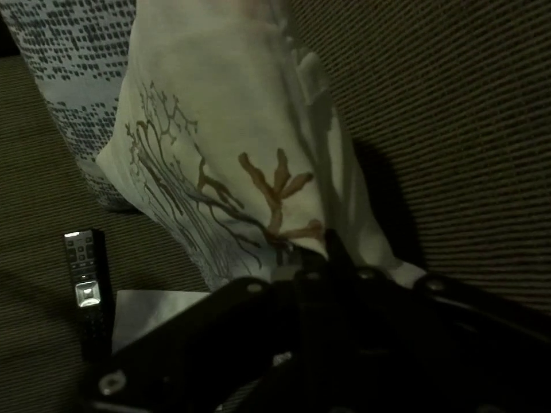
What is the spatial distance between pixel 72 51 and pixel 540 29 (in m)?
0.400

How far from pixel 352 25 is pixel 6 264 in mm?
580

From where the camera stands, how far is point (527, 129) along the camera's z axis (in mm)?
280

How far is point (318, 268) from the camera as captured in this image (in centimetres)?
13.5

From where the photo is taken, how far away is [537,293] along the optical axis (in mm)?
287

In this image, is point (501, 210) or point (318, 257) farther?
point (501, 210)

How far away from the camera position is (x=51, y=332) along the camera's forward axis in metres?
0.597

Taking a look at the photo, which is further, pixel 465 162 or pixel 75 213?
pixel 75 213

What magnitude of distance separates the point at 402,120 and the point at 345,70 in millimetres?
77

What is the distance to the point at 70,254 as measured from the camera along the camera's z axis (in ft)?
1.978

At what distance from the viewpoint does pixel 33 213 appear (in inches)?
24.22

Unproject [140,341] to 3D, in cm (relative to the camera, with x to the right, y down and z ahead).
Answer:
(-3.1, 3.1, 9.6)

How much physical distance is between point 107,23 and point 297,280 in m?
0.375

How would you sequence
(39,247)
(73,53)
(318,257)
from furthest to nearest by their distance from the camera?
(39,247), (73,53), (318,257)

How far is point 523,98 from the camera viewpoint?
0.913 ft

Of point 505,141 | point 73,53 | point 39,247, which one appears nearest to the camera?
point 505,141

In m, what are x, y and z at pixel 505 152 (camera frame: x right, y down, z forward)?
(0.151, -0.036, 0.291)

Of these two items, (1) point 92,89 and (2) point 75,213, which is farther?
(2) point 75,213

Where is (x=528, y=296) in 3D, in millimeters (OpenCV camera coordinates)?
(166, 60, 292)

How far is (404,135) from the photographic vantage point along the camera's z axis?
348 millimetres

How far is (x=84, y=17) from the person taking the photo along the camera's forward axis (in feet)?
1.293

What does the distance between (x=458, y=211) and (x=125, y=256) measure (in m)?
0.472

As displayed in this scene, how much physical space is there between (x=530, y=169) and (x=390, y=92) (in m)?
0.121
